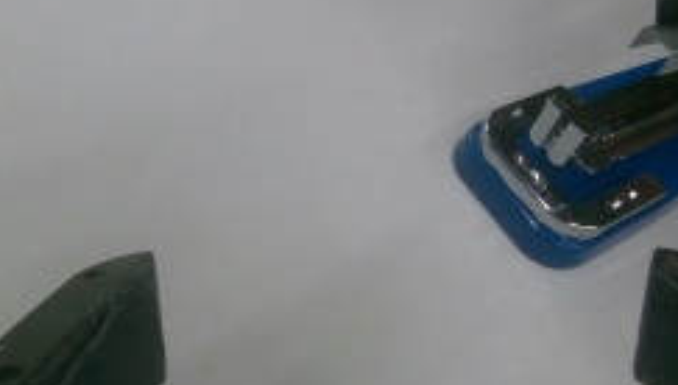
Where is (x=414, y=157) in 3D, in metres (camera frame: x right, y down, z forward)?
(0.025, -0.011, 0.207)

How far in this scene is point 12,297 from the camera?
152 millimetres

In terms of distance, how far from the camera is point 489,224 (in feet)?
0.642

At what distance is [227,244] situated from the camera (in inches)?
6.80

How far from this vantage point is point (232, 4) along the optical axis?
0.778 feet

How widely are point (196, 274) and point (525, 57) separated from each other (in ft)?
0.538

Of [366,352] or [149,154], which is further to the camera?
[149,154]

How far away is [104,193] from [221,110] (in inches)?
1.92

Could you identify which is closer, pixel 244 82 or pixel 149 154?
pixel 149 154

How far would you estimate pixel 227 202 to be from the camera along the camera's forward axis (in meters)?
0.182

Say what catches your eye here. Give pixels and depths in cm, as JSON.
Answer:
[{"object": "chrome plate", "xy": [570, 196], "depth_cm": 18.7}, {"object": "metal magazine", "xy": [643, 112], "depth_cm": 19.5}]

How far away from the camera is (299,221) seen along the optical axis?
182 mm

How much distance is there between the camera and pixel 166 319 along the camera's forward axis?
0.156 meters

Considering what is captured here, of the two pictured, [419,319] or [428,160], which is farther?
[428,160]

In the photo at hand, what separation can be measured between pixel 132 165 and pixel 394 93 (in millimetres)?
96

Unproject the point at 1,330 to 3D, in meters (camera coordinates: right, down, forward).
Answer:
(-0.083, 0.034, 0.146)

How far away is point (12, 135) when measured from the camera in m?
0.182

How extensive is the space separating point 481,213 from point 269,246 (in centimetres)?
7.1
